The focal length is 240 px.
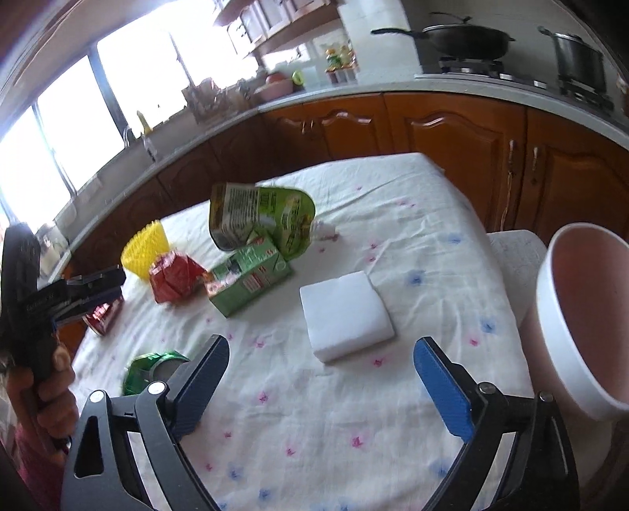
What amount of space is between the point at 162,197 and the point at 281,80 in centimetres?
120.2

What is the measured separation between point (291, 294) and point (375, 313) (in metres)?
0.09

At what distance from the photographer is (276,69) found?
58.60 inches

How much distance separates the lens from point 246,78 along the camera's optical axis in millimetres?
1337

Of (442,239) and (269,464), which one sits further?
(442,239)

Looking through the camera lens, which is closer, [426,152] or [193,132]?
[426,152]

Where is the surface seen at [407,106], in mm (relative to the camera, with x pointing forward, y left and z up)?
(573, -263, 490)

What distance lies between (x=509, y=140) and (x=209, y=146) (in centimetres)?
136.5

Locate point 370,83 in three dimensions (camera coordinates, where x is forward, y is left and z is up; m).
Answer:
(0.598, -0.165, 0.600)

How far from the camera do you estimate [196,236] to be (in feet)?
1.26

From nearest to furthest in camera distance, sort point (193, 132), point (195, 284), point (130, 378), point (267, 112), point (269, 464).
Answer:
point (269, 464) < point (130, 378) < point (195, 284) < point (267, 112) < point (193, 132)

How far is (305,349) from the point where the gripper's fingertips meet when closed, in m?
0.06

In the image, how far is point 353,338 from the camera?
6.21 inches

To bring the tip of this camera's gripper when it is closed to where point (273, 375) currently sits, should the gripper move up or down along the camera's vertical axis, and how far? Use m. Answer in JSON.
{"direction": "down", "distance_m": 0.044}

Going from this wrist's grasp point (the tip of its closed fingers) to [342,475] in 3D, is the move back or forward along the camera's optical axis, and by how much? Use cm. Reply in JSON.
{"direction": "back", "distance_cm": 2.3}

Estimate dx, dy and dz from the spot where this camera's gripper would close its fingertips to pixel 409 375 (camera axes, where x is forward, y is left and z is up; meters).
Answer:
(0.011, -0.058, -0.033)

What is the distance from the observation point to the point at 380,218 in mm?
259

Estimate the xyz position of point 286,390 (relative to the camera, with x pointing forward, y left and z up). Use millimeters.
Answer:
(160, 24, -87)

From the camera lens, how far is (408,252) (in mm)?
214

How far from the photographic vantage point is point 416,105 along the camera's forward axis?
54.9 cm

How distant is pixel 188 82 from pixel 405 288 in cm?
210.2

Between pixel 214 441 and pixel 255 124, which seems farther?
pixel 255 124

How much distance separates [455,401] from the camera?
0.221ft

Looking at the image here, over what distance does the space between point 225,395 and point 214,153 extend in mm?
1355

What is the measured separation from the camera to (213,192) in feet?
0.79

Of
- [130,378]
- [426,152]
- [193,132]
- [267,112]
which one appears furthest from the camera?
[193,132]

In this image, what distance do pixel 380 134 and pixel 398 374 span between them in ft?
2.69
